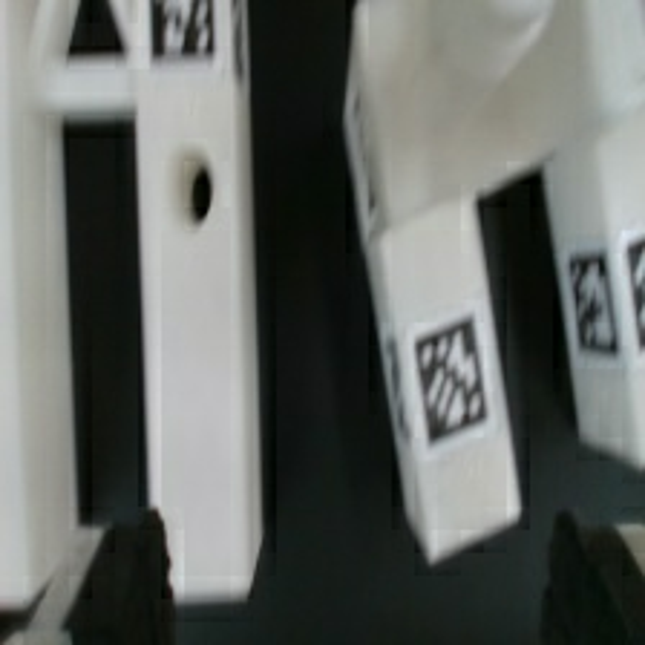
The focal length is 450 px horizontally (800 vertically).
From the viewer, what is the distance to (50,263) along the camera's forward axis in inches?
6.33

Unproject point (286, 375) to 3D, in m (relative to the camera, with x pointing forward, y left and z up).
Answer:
(0.173, 0.016, -0.013)

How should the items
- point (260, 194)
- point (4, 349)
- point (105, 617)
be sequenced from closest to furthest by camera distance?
point (105, 617), point (4, 349), point (260, 194)

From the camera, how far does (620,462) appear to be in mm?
174

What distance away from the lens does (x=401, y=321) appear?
0.472 feet

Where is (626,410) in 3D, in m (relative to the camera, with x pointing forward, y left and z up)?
(0.150, -0.098, -0.017)

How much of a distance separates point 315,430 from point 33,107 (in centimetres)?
11.5

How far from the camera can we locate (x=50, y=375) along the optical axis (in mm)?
159

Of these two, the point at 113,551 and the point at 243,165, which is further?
the point at 243,165

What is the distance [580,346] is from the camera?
16.8cm

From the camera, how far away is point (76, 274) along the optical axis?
171 millimetres

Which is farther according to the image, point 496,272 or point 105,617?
point 496,272

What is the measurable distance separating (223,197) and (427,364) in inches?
2.80

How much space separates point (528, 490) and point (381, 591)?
6.0 centimetres

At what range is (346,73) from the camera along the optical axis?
0.559 ft

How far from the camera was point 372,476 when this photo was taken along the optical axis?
175 mm

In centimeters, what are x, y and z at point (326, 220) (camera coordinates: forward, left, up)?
(17.2, 0.0, 2.1)

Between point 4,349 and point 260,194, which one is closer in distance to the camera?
point 4,349

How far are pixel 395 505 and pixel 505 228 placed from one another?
0.237 feet

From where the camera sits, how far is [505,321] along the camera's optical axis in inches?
6.80

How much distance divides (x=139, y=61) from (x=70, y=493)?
95mm

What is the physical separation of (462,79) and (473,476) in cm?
8.5

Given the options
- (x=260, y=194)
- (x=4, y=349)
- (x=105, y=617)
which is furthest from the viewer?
(x=260, y=194)
